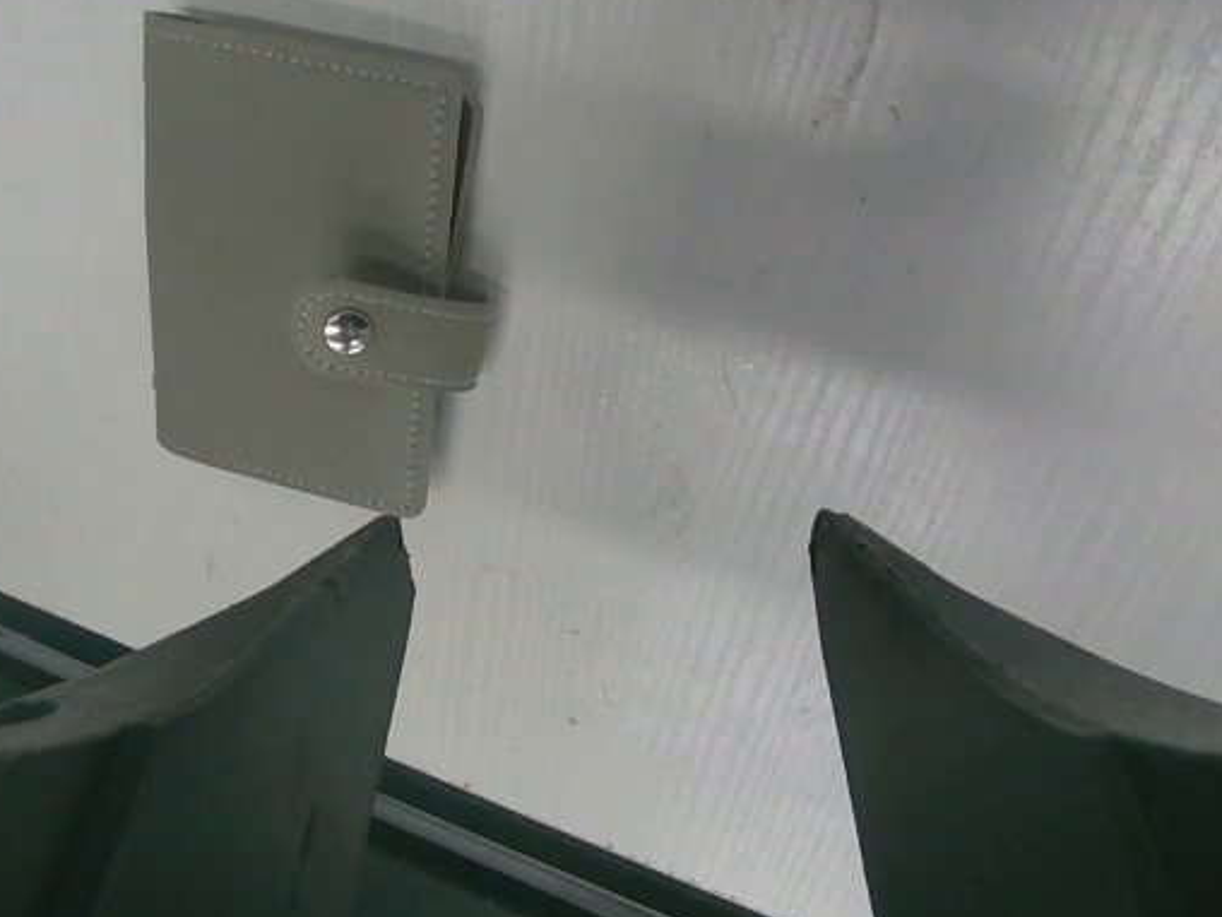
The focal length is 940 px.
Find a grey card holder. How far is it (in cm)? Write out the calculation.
Location: (311, 157)
Endpoints: (314, 38), (322, 493)
Span in pixels = √((322 - 314)² + (493 - 38)²) = 455 px
Physical span ≈ 10.4 cm
Depth = focal length × physical span / span in pixels = 940 × 10.4 / 455 = 21.5 cm
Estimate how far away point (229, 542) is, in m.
0.268
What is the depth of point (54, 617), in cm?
30.7
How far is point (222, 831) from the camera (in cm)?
7.8
